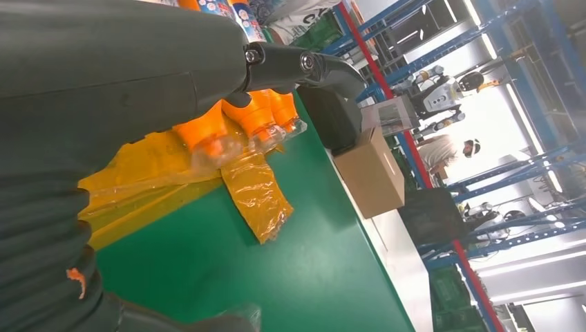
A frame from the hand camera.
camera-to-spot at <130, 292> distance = 9.7 inches
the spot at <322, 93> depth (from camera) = 31.8 inches
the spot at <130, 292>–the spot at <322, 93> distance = 26.6 inches
